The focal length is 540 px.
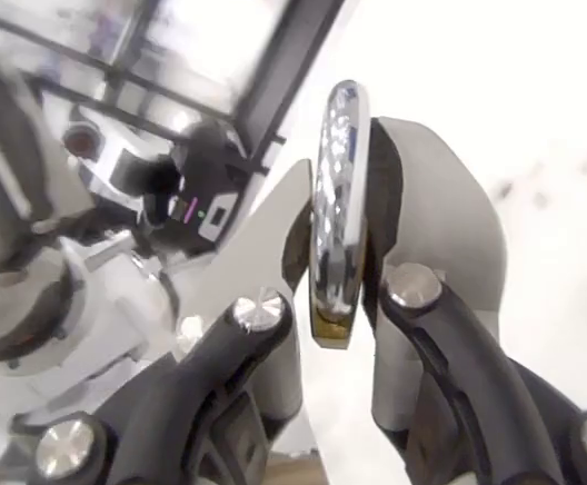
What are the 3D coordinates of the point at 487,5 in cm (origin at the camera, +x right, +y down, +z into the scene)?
(12.3, -15.1, 31.6)

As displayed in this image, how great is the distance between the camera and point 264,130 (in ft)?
3.910

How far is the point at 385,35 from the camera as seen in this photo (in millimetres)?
429

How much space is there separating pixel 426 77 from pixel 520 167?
0.418 feet

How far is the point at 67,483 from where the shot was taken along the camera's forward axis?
7.8 cm

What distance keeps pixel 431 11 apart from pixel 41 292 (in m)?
0.309

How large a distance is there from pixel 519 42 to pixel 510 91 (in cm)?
3.1

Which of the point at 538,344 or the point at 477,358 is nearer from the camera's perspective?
the point at 477,358

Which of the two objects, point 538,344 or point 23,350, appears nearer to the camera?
point 538,344

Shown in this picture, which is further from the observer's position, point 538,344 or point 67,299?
point 67,299

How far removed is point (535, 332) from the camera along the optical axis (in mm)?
229

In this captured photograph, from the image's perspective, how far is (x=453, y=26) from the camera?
0.344 m

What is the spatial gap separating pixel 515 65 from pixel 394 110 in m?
0.115

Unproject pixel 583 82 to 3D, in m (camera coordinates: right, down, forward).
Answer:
(0.138, -0.075, 0.235)

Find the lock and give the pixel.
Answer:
(332, 246)

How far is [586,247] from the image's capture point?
21.6cm

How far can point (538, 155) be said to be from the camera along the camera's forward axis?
250mm

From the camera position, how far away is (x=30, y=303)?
0.250 m
